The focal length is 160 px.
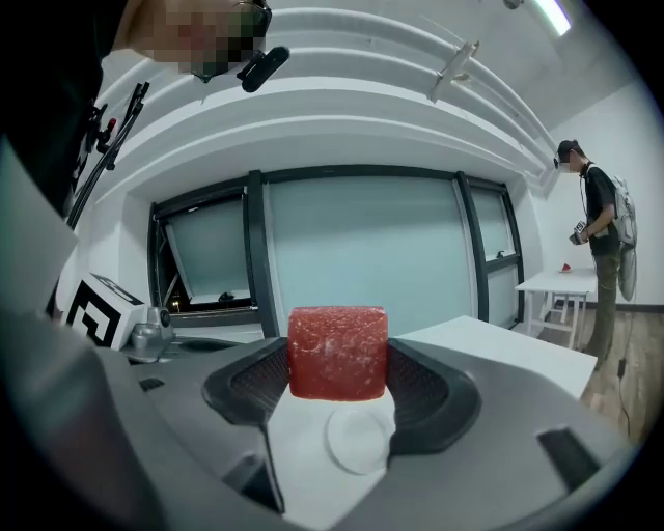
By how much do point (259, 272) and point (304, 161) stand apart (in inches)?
28.56

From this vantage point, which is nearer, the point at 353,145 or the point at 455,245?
the point at 353,145

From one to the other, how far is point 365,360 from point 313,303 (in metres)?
0.916

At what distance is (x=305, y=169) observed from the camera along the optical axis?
0.931 meters

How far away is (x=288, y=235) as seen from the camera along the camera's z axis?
37.91 inches

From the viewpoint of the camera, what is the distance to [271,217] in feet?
3.093

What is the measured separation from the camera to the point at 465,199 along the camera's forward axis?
3.548 feet

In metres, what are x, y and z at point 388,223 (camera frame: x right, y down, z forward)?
(0.371, -0.299, 1.053)

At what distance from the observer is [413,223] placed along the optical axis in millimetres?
1081

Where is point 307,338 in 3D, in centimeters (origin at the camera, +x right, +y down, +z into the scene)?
(-1.7, 4.3, 8.8)

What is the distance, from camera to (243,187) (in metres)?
0.851

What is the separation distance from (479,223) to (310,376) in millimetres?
1849

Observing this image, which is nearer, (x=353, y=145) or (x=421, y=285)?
(x=353, y=145)

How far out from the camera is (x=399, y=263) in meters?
1.056

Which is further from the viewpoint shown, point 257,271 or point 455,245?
point 455,245

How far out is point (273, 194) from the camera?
955 millimetres

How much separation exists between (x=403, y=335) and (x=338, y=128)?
106.1cm

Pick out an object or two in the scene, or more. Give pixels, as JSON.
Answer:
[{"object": "standing person", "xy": [599, 250]}, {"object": "pale plate", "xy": [360, 439]}]
